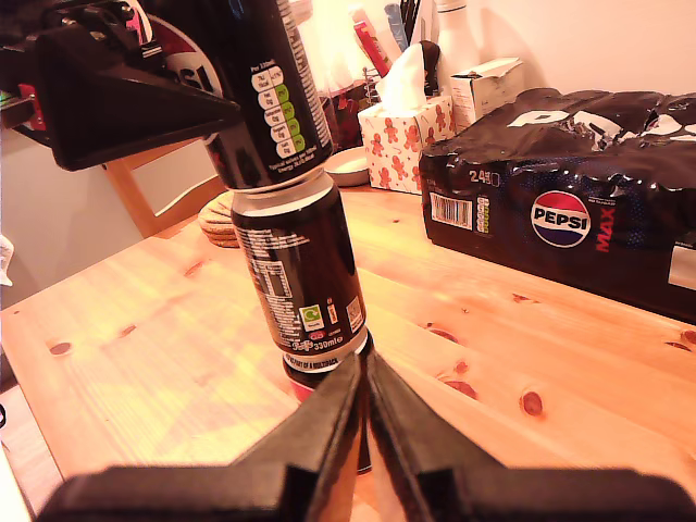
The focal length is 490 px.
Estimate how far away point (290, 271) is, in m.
0.27
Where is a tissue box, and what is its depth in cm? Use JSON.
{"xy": [395, 138], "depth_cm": 72.2}
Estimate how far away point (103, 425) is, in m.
0.47
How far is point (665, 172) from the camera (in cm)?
40.7
